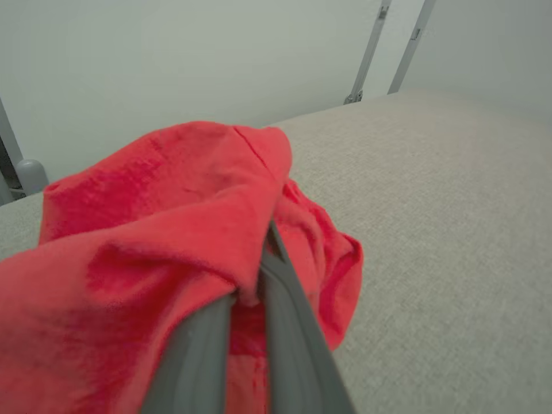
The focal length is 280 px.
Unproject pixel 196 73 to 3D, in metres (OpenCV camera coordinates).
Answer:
(-0.156, -0.260, 0.532)

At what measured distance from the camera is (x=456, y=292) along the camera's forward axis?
0.209m

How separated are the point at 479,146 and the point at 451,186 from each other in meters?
0.179

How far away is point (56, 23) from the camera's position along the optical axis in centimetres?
33.9

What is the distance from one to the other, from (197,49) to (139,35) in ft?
0.372

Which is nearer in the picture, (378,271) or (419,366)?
(419,366)

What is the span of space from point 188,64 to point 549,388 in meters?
0.603

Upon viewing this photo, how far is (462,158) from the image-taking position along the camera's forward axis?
0.401 m

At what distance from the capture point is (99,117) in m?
0.443

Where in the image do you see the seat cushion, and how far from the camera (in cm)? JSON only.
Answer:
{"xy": [458, 230], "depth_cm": 26.7}

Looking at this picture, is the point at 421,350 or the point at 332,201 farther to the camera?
the point at 332,201

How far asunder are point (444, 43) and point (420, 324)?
3.299ft

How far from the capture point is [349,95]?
3.253 ft

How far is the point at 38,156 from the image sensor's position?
405mm

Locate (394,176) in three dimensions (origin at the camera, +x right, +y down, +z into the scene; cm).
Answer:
(13.4, -3.5, 33.0)

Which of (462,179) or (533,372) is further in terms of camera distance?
(462,179)

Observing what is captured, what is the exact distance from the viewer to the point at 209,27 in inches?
19.78

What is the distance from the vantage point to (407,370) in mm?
163
